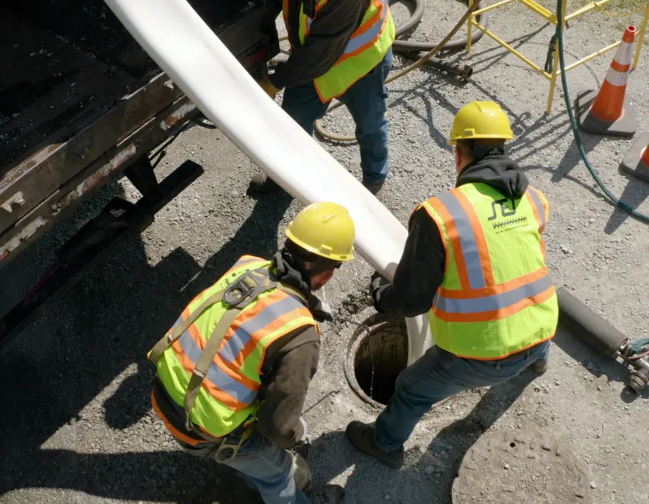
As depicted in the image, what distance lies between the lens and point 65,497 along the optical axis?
3.29 m

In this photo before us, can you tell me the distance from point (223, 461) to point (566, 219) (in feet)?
10.1

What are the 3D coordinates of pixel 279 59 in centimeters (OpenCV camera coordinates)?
(-40, -172, 525)

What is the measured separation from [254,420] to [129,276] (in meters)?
2.04

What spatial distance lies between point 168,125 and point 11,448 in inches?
84.0

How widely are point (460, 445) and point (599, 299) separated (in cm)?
142

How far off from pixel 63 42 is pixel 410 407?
119 inches

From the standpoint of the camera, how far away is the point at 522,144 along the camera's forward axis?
490 centimetres

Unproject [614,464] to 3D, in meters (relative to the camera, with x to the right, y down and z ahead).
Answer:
(1.61, 1.18, 3.25)

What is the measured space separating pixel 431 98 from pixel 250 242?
88.1 inches

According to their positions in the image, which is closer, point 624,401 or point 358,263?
point 624,401

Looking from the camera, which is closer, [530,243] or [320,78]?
[530,243]

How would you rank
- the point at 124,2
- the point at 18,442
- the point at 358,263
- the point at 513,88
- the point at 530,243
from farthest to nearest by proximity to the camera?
the point at 513,88
the point at 358,263
the point at 18,442
the point at 124,2
the point at 530,243

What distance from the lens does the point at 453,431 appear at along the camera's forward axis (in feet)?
11.2

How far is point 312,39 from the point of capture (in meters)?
3.35

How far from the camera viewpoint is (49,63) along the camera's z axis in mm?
3576

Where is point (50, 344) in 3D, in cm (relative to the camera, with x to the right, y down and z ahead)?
(-182, 62, 391)

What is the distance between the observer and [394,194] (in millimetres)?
4539

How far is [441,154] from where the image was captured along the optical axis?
4.79 meters

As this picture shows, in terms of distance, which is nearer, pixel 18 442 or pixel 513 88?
pixel 18 442

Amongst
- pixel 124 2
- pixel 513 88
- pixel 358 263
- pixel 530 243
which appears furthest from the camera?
pixel 513 88

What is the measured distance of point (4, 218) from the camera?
2596 mm

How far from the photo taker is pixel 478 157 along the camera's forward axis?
2627 mm
